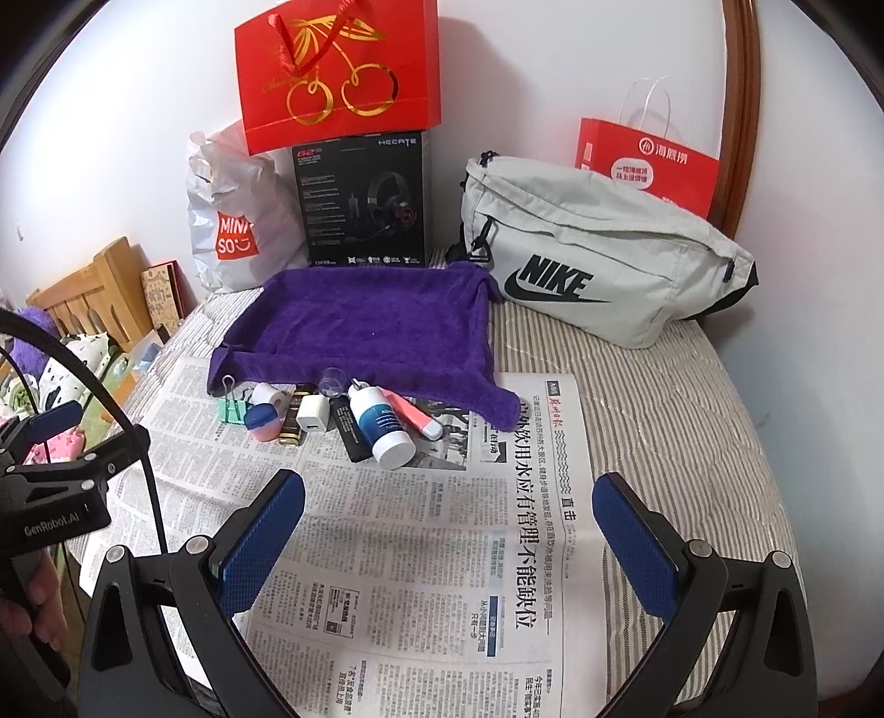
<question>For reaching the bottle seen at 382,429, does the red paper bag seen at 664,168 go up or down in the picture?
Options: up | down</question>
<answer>down</answer>
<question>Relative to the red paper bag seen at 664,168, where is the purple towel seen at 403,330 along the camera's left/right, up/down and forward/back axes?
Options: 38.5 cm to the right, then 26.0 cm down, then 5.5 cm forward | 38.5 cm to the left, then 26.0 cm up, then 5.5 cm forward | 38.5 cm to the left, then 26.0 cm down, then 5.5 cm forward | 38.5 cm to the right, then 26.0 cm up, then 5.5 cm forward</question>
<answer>38.5 cm to the left, then 26.0 cm down, then 5.5 cm forward</answer>
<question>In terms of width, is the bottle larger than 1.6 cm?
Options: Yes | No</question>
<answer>Yes</answer>
